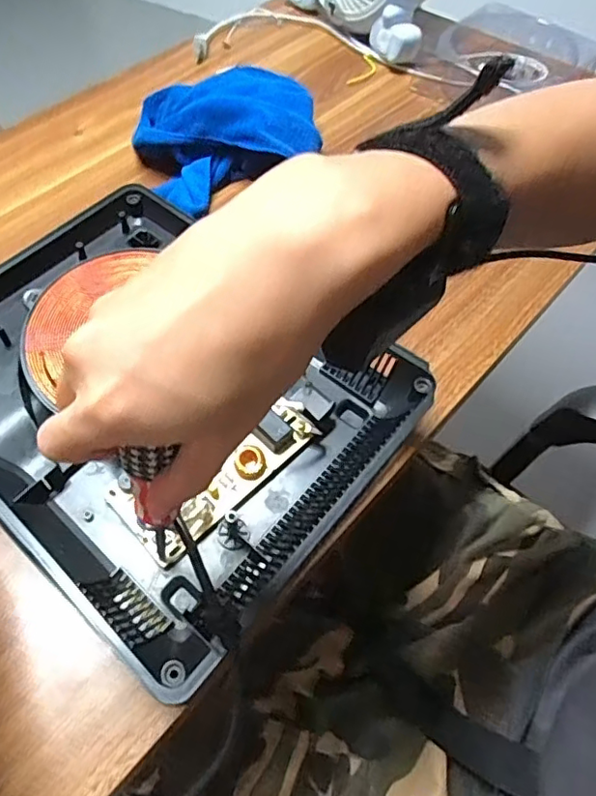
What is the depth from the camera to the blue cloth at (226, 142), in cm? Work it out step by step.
Edges: (155, 191), (313, 101)
Actual size across the line of sight ≈ 19.4 cm
Size in pixels = √((313 - 155)² + (191 - 101)²) = 182 px
Focal length ≈ 560 px
Distance from the camera = focal length · actual size / size in pixels = 560 · 19.4 / 182 = 59.7 cm
